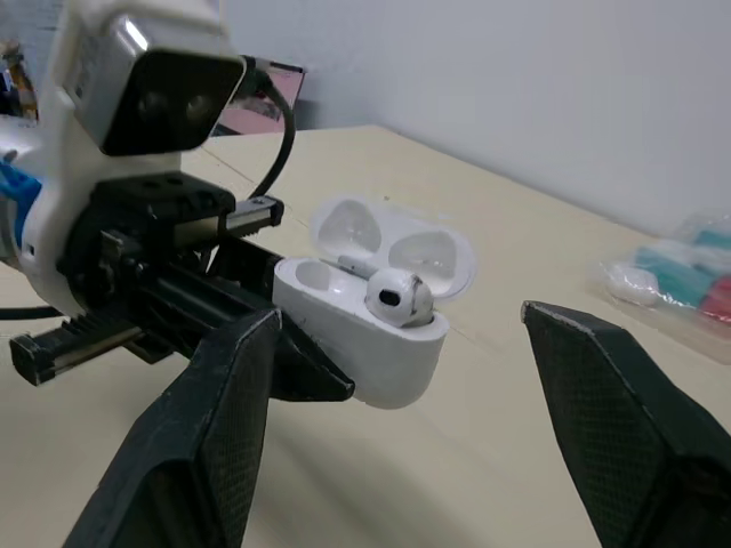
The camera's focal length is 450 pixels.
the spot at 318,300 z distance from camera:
12cm
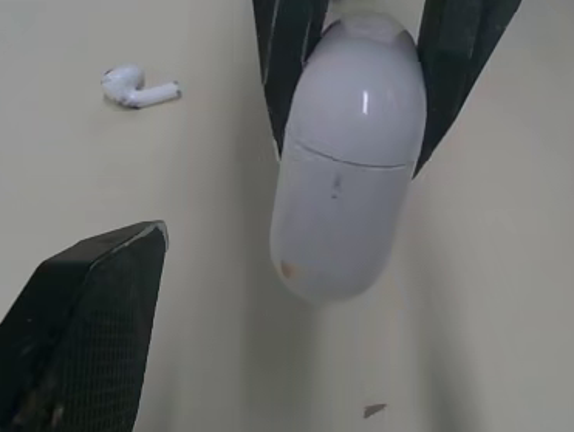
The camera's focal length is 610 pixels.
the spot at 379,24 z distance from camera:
10cm
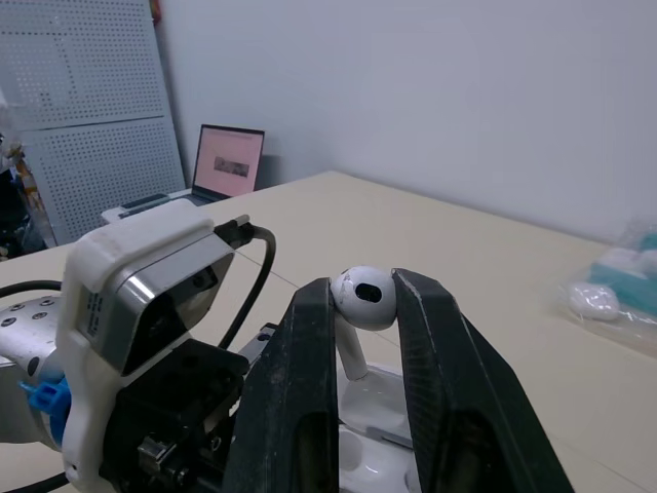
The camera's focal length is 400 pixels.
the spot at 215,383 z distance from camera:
15cm
